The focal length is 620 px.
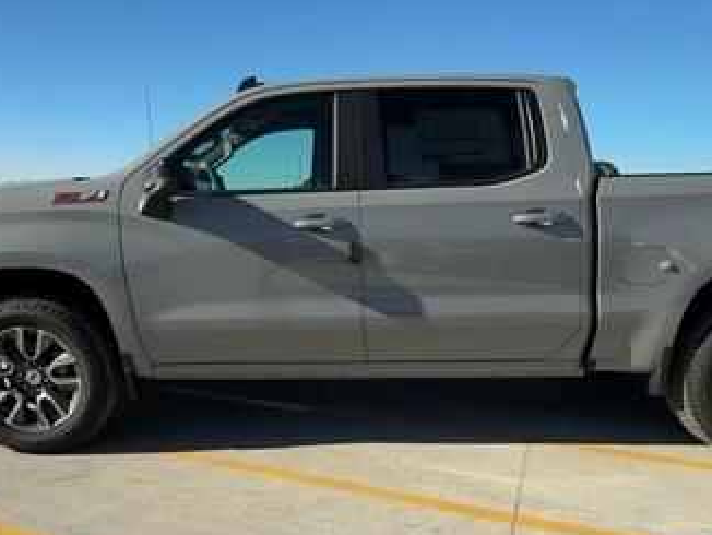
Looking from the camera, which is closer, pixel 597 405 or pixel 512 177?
pixel 512 177

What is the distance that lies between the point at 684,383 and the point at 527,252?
114 centimetres

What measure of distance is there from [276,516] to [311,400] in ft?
5.21

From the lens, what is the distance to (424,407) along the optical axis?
4247mm

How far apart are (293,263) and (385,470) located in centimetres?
121

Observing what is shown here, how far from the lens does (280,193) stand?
137 inches

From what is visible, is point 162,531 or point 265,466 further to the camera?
point 265,466

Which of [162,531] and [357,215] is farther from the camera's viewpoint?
[357,215]

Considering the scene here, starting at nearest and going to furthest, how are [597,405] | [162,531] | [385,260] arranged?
[162,531] < [385,260] < [597,405]

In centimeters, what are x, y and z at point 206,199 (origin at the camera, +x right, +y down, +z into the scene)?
(-79, -37, 353)

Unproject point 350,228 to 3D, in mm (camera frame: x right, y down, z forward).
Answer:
(-13, -209, 3361)

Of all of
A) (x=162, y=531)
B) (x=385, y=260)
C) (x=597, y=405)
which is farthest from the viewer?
(x=597, y=405)

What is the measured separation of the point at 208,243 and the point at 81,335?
88 centimetres

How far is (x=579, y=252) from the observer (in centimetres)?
319

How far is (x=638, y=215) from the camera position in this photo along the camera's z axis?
315 centimetres

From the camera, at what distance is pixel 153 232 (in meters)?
3.56

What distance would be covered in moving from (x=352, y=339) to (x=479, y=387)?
162 centimetres

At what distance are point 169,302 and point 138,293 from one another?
169 mm

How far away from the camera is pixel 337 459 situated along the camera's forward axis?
3.47 m

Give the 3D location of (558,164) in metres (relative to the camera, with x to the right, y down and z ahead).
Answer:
(1.10, -0.56, 3.27)

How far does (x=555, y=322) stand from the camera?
3.25m

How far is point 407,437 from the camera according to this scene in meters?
3.71

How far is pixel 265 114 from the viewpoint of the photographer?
3651 millimetres
